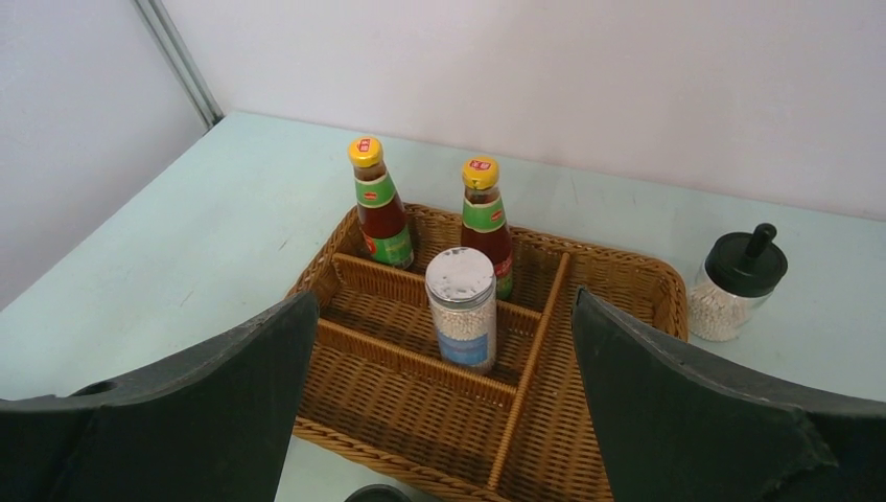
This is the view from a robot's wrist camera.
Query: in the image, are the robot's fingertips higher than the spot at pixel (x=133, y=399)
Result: Yes
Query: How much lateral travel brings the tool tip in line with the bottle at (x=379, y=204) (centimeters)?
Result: 6.7 cm left
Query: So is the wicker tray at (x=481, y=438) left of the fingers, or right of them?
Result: Right
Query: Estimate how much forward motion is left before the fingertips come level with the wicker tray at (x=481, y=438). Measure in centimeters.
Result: 5.0 cm
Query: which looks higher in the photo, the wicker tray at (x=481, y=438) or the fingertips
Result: The fingertips
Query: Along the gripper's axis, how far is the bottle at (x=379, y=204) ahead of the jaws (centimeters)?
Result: 24.9 cm
